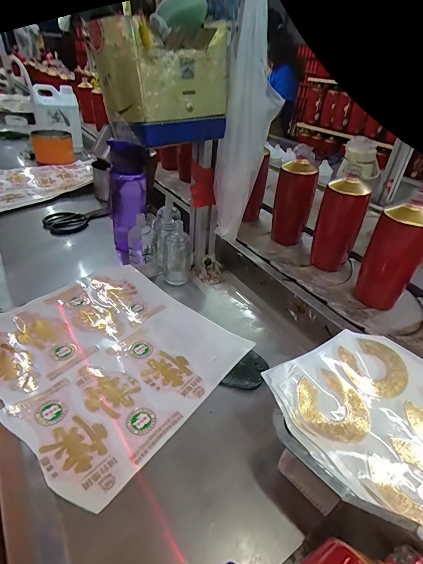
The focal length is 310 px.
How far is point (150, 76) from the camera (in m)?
0.38
